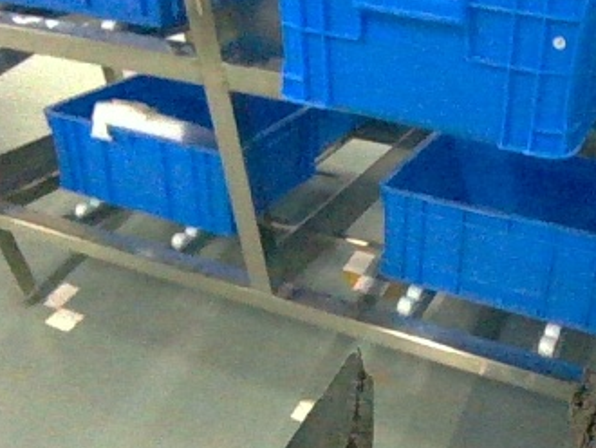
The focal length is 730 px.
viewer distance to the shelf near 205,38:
90.9 cm.
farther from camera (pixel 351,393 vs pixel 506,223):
Pixel 506,223.
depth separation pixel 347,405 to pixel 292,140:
130.6 cm.
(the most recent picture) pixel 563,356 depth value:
105.3 cm.
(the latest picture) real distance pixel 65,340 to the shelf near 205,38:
85.7 cm.
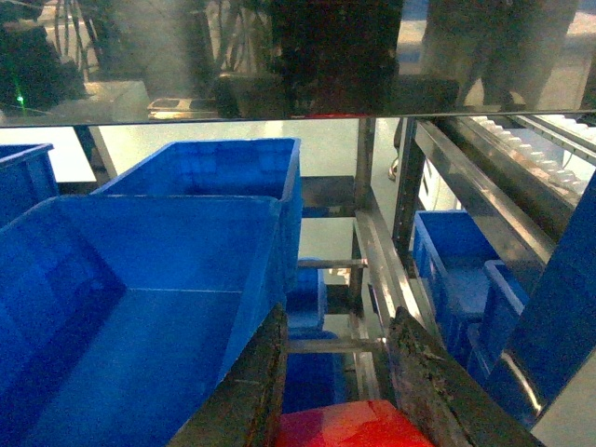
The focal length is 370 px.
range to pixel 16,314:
44.9 cm.
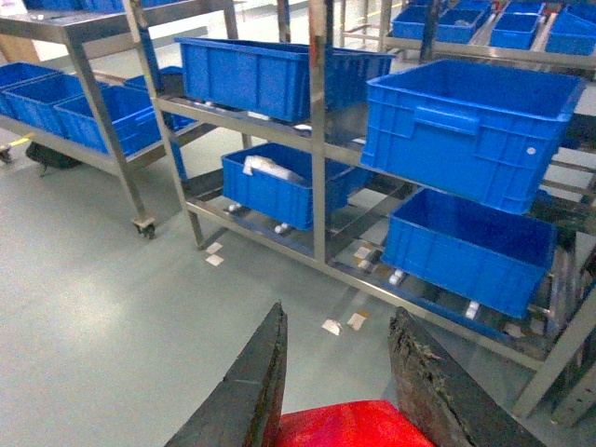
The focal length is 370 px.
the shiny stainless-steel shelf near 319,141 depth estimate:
90.9 cm.
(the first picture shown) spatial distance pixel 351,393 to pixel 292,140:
131.7 cm.
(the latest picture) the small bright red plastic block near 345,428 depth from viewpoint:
7.8 cm.
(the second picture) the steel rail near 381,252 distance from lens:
73.2 cm.
